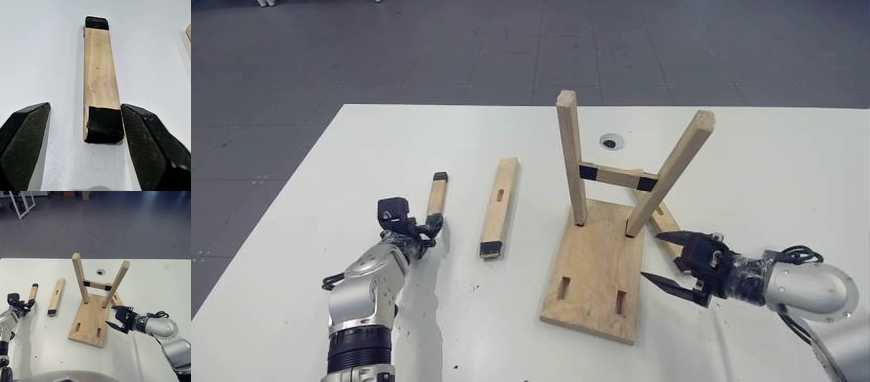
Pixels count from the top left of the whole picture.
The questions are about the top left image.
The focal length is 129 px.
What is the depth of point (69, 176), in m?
0.084
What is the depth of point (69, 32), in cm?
14.5
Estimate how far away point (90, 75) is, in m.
0.108
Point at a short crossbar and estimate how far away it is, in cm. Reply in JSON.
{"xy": [99, 77], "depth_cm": 10.8}
